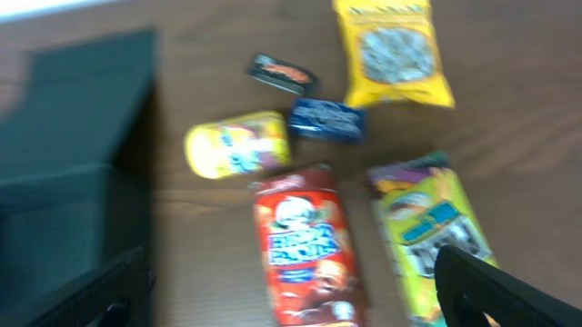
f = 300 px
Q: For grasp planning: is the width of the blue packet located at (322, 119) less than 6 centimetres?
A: yep
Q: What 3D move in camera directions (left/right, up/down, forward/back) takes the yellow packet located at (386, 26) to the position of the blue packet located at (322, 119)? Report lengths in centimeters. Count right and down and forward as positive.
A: -7.8, +11.2, -2.6
